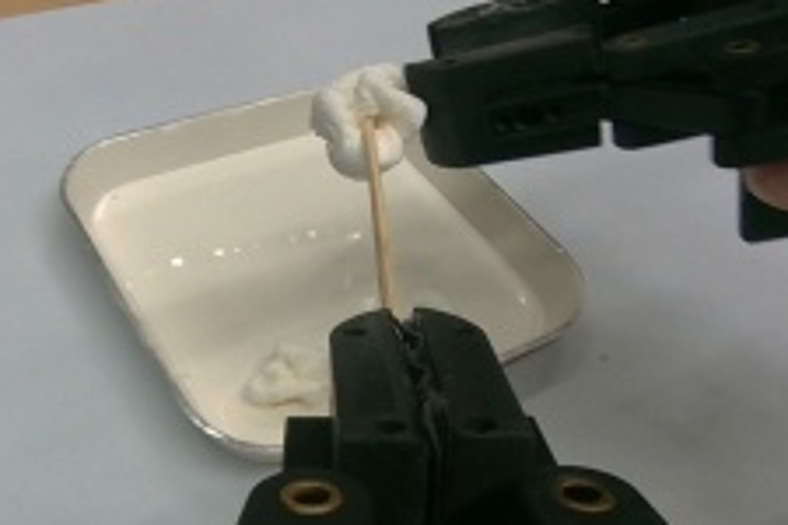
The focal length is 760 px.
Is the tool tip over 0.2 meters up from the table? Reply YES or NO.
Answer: NO
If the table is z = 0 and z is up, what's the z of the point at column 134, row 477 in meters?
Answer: 0.000 meters
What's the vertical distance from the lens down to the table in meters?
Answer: 0.202 meters
